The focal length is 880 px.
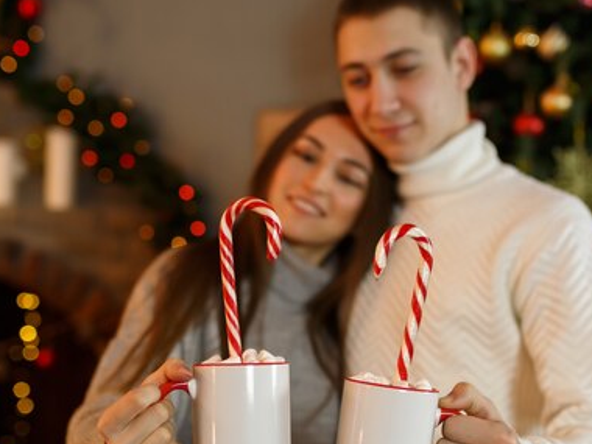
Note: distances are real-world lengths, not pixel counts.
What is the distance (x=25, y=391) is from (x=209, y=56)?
135 centimetres

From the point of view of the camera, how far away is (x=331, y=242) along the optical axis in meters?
1.57

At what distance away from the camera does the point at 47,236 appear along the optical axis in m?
2.74

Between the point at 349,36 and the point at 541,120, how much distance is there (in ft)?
2.64

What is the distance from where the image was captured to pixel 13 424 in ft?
10.4

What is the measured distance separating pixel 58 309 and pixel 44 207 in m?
0.35

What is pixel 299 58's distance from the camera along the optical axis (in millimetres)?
2727

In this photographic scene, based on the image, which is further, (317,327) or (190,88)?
(190,88)

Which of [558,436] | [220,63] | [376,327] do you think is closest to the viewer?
[558,436]

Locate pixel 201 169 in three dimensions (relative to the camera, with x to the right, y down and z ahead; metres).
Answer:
(-0.30, -0.17, 2.83)

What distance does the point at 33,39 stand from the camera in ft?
9.31

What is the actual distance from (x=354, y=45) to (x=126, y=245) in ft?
4.93

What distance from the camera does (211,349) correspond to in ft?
4.71

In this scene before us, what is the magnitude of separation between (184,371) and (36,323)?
2065 millimetres

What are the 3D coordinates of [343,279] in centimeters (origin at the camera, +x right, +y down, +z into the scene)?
(8, 10, 151)

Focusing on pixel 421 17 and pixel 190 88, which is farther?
pixel 190 88

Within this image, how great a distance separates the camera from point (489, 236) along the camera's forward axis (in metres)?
1.37

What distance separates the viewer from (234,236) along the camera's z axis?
1.59 metres

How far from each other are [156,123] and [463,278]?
172 centimetres

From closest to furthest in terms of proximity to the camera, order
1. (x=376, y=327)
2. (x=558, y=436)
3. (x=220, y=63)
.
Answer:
(x=558, y=436), (x=376, y=327), (x=220, y=63)

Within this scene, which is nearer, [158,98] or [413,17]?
[413,17]

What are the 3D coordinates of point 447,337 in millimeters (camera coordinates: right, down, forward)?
(234, 178, 1337)

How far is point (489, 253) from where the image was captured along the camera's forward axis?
1352 millimetres
